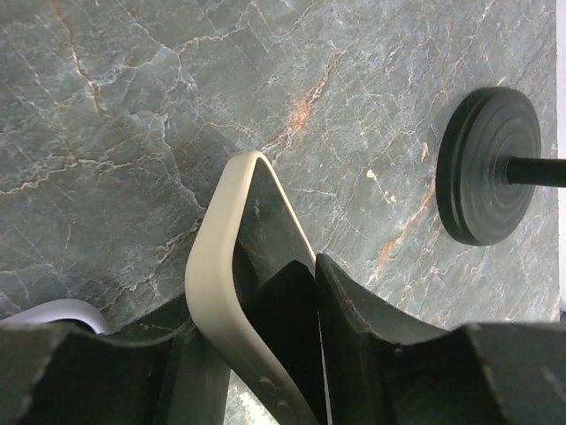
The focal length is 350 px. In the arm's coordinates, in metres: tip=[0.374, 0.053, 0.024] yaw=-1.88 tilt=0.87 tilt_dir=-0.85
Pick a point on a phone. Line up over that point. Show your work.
Phone: at (217, 282)
Spot straight below the gripper: (261, 254)
Offset right in the picture ≈ -0.048 m
Offset up in the picture ≈ 0.017 m (measured parallel to the ground, though from here the point appears below the landing spot)
Picture right, in the arm's axes = (cos(yaw), sin(yaw)) = (cos(-1.88), sin(-1.88)) = (-0.304, -0.953)
Picture up, in the arm's axes = (-sin(yaw), cos(yaw)) = (0.953, -0.304)
Move = offset right × picture right + offset up × picture up = -0.048 × (-0.304, -0.953) + 0.017 × (0.953, -0.304) = (0.031, 0.041) m
Target = tip + move = (0.374, 0.053) + (0.031, 0.041) = (0.405, 0.094) m
Length of the move = √(0.031² + 0.041²) = 0.051 m
Lined up before moving (within 0.02 m)? 0.051 ≥ 0.02, so no
